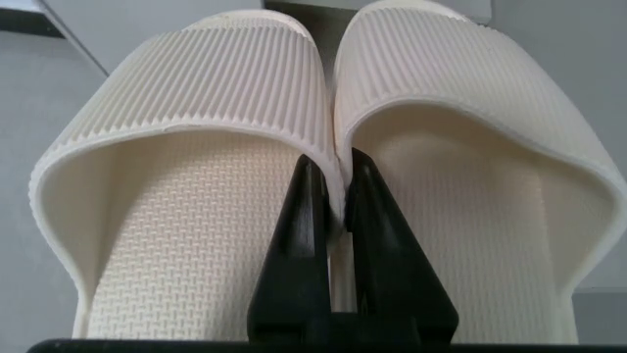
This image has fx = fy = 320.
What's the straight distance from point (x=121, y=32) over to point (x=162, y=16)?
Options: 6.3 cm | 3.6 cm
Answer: 6.3 cm
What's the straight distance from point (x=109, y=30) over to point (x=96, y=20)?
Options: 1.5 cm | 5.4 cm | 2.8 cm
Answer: 1.5 cm
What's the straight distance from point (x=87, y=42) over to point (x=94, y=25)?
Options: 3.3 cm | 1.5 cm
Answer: 3.3 cm
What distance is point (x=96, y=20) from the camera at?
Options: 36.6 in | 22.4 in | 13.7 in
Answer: 13.7 in
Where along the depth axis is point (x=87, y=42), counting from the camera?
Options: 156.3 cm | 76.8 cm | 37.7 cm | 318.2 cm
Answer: 37.7 cm
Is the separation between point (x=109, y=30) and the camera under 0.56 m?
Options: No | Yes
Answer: Yes
